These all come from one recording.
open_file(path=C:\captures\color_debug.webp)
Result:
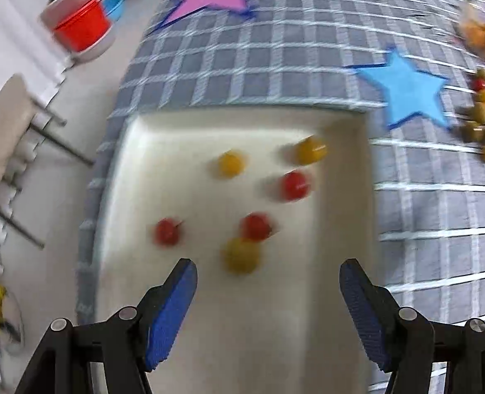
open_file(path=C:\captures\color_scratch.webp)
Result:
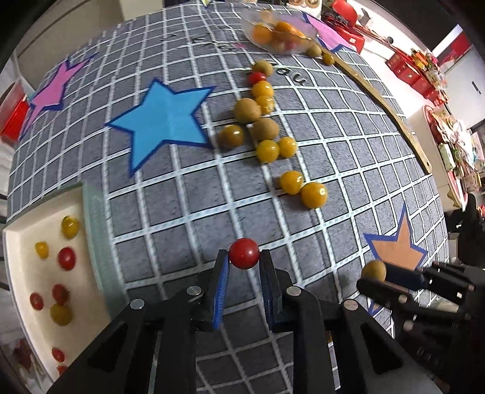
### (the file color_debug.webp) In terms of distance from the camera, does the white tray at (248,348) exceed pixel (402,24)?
No

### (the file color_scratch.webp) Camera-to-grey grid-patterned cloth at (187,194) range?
0.155 m

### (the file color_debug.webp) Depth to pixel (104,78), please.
1.082 m

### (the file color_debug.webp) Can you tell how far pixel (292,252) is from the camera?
0.185 m

